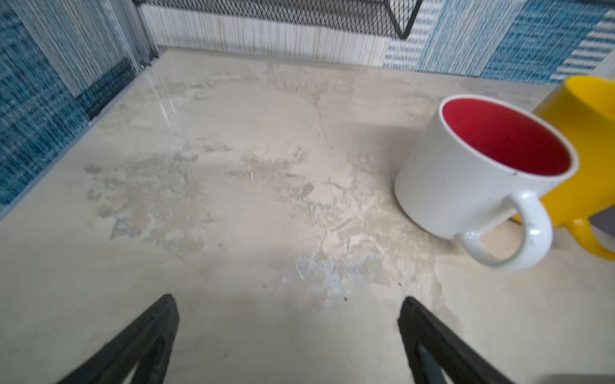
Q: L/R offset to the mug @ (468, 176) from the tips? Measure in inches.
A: 4.4 right
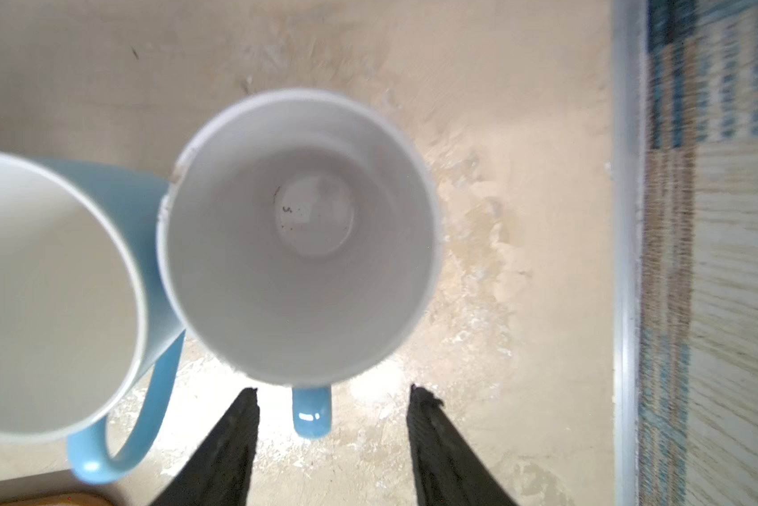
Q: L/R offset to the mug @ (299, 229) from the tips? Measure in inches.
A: 0.8 left
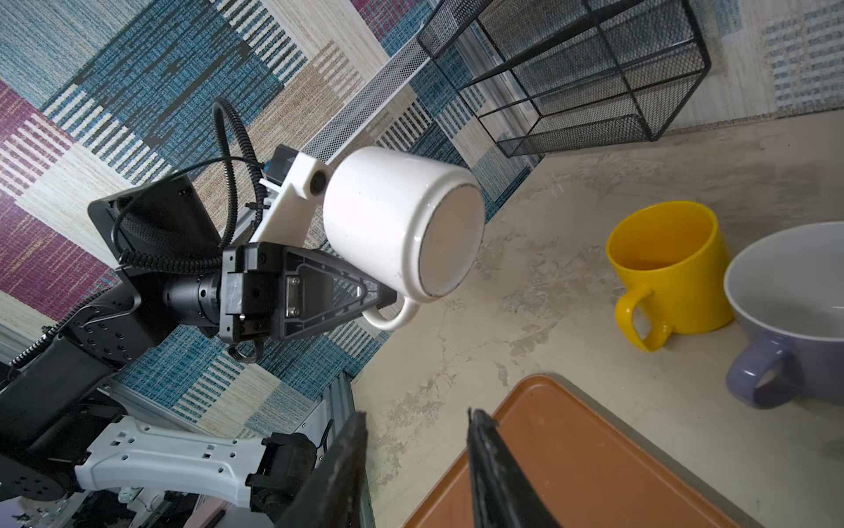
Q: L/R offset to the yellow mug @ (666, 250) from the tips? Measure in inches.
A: 10.1 right
